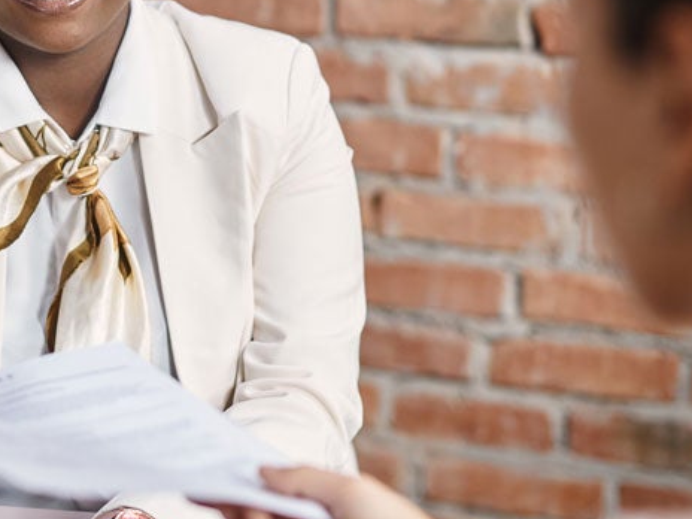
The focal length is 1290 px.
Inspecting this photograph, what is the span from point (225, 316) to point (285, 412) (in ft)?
0.49

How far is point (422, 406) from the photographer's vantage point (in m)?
1.84

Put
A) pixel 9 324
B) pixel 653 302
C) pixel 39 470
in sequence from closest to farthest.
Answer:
1. pixel 653 302
2. pixel 39 470
3. pixel 9 324

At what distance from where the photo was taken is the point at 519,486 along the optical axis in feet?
6.06

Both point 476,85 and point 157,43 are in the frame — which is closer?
point 157,43

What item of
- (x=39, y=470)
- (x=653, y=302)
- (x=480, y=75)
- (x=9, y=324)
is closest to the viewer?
(x=653, y=302)

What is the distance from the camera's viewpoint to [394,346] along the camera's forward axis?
1.83 meters

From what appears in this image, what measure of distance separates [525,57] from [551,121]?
0.30ft

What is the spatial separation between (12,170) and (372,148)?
1.88ft

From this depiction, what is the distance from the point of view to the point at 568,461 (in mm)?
1825

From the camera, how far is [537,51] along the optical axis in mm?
1710

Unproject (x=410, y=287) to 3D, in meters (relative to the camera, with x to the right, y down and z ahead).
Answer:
(0.09, 0.04, 1.80)

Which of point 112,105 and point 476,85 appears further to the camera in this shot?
point 476,85

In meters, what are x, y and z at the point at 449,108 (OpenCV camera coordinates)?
(0.14, -0.20, 1.74)

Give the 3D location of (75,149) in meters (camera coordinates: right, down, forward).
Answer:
(-0.30, -0.12, 1.39)

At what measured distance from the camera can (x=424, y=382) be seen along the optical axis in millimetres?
1836

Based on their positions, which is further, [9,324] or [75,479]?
[9,324]

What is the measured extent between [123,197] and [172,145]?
8 cm

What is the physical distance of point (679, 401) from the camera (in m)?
1.77

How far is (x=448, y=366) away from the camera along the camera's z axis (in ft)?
5.97

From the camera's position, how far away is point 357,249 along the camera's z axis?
150 cm

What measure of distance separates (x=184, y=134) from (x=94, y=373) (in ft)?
2.10

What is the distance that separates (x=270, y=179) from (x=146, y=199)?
14 centimetres
